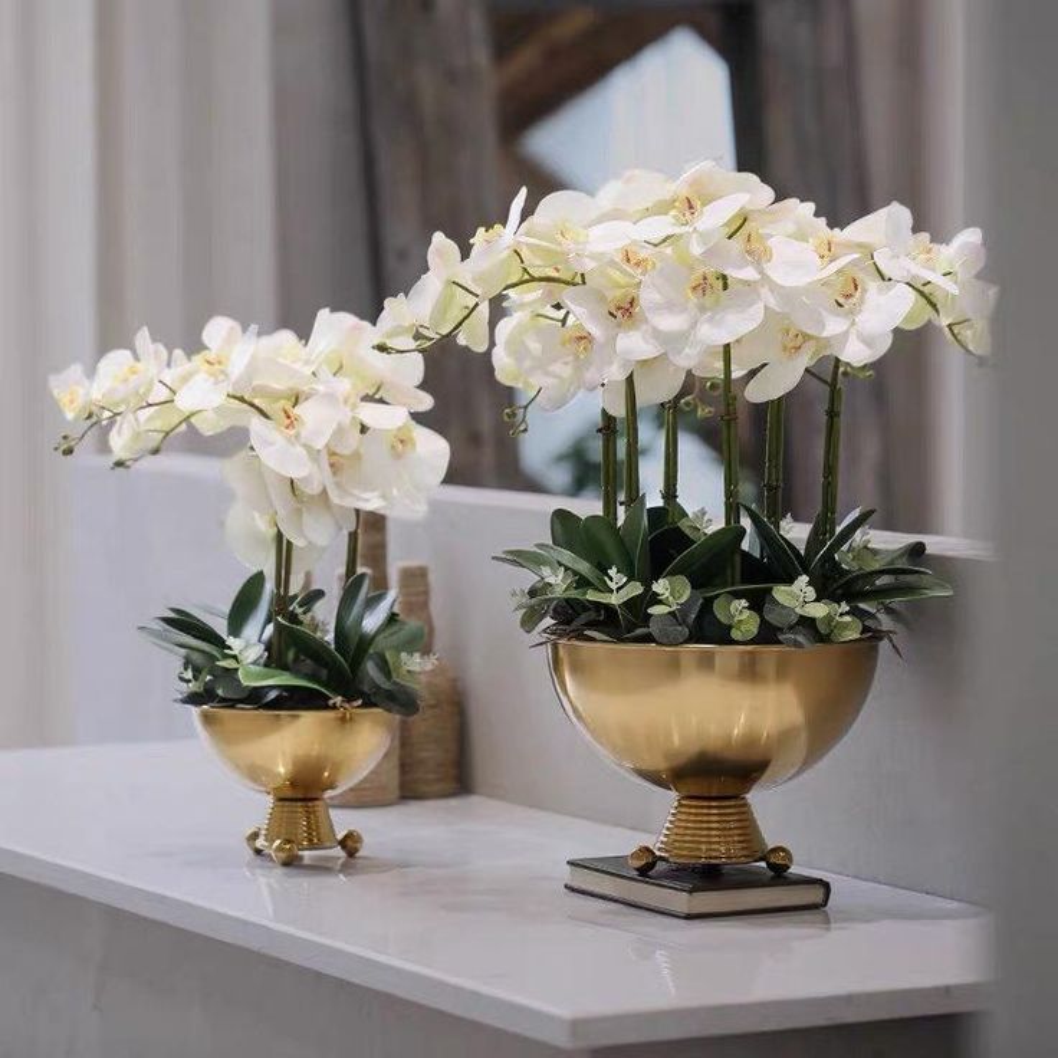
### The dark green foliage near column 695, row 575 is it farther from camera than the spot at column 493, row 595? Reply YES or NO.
NO

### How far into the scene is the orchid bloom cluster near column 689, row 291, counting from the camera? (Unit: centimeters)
about 306.8 cm

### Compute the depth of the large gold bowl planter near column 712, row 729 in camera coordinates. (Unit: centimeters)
about 307.7 cm

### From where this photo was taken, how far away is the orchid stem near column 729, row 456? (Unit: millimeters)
about 3138 mm

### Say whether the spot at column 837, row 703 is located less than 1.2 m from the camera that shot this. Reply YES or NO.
NO

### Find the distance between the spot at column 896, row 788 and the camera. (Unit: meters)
about 3.266 m

